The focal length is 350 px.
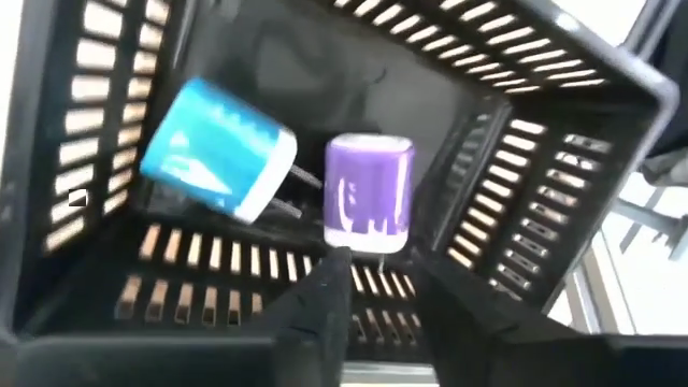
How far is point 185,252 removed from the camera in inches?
5.03

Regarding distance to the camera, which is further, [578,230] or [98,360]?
[578,230]

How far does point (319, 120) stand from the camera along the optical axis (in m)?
0.137

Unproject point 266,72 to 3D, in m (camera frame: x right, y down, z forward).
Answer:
(-0.029, -0.045, 0.125)

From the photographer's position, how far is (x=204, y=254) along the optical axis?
0.130m

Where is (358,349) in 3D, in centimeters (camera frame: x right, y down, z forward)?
(0.4, 5.5, 12.5)

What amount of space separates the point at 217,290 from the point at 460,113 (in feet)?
0.400

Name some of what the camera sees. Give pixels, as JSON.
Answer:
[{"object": "purple-and-white block", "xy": [369, 192]}, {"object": "black mesh tray", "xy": [516, 140]}, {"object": "blue-and-white block", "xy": [219, 151]}]

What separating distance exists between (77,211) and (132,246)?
0.112 ft

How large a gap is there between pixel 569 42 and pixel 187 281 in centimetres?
13.8

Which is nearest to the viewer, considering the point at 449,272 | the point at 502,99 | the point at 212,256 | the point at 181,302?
the point at 449,272

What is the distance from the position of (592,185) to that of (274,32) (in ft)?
0.401

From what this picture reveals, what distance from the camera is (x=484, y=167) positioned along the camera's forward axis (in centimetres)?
16.1

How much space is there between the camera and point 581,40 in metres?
0.093

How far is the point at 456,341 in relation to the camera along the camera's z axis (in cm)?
7.3

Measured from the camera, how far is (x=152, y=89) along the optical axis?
114 mm

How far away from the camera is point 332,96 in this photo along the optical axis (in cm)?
13.5

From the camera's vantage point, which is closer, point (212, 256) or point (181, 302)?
point (181, 302)
